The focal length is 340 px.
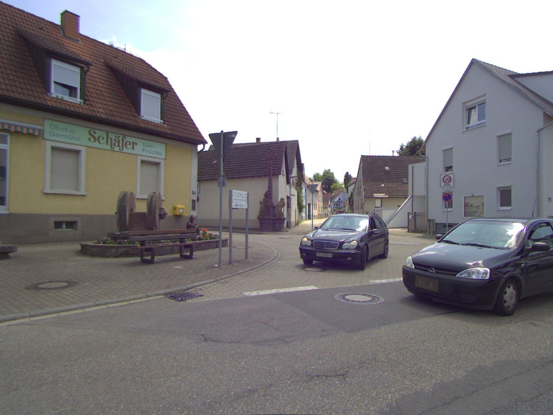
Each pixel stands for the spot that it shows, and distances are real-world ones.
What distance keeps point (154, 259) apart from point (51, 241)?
19.9 ft

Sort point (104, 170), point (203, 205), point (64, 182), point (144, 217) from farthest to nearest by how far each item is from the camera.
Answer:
point (203, 205) > point (104, 170) > point (64, 182) > point (144, 217)

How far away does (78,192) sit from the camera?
527 inches

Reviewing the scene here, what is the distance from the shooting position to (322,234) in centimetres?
860

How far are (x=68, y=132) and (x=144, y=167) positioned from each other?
132 inches

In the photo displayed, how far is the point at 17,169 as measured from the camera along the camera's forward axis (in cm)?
1184

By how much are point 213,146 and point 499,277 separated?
6.47 m

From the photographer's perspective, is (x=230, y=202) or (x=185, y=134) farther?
(x=185, y=134)

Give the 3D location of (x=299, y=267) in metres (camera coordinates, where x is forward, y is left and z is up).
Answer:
(8.52, -0.58, -1.46)

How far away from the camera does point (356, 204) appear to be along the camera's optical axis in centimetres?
4904

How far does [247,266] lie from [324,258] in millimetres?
1933

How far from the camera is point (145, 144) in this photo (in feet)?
51.1

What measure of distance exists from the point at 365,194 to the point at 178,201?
102 ft

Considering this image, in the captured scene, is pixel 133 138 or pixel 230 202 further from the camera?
pixel 133 138

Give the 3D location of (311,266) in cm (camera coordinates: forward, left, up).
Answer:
(854, -89, -142)

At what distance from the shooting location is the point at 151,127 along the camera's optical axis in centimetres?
1523

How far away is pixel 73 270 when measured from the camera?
7179 millimetres

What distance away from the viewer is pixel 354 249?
8387 millimetres

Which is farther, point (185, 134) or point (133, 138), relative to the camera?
point (185, 134)

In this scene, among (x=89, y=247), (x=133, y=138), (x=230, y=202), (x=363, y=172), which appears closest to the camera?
(x=230, y=202)

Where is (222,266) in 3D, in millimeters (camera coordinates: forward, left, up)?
(8113, 1291, -1344)

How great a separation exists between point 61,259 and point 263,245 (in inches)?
253

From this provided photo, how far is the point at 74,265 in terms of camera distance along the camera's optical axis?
790 centimetres
